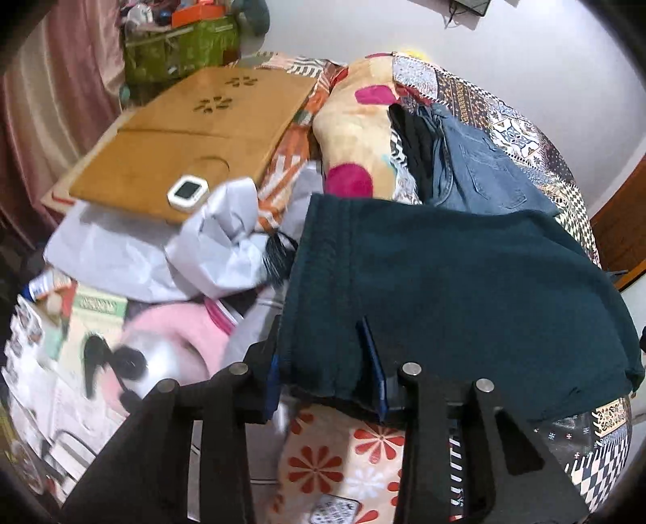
The pink plush @ x=161, y=346 and the wooden lap tray @ x=189, y=133 are 32.7 cm apart.
Relative to the camera, the spot at pixel x=158, y=98 sits at a depth of 37.1 cm.
From the spot at pixel x=478, y=290 to the spot at pixel x=337, y=176 it is 21.0 cm.
Along the camera's viewing axis, the wooden lap tray @ x=189, y=133 is 32.1 cm out.
